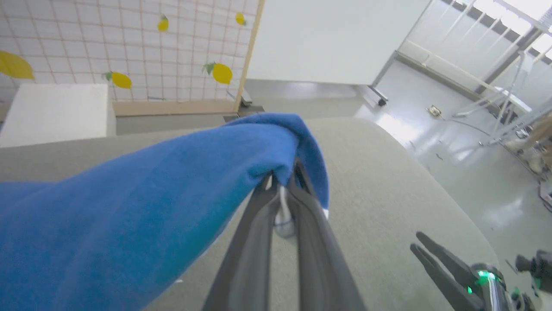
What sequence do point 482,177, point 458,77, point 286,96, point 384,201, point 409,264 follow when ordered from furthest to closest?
point 458,77 > point 482,177 > point 286,96 > point 384,201 > point 409,264

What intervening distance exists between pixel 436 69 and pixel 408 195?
3106 millimetres

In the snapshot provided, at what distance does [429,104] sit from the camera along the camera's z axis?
208.2 centimetres

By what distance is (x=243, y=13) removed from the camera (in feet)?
2.214

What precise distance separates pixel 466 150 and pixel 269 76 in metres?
1.755

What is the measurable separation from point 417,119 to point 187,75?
6.032 ft

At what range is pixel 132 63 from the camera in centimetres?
64.1

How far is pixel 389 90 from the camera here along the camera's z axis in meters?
1.975

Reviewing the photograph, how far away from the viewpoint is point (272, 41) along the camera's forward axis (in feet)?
3.303

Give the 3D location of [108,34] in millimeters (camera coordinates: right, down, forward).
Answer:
(-461, -310, 558)

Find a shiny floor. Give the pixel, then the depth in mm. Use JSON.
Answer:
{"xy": [452, 142], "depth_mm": 1710}

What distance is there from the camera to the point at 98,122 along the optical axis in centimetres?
55.3

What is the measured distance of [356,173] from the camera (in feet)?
1.389

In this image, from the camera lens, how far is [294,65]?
1.172 metres

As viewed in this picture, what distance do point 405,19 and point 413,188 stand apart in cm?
128.2

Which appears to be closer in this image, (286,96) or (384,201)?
(384,201)

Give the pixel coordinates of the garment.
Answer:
(150, 195)

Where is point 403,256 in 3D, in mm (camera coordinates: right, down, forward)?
(203, 175, 327)

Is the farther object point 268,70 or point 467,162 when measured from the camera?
point 467,162
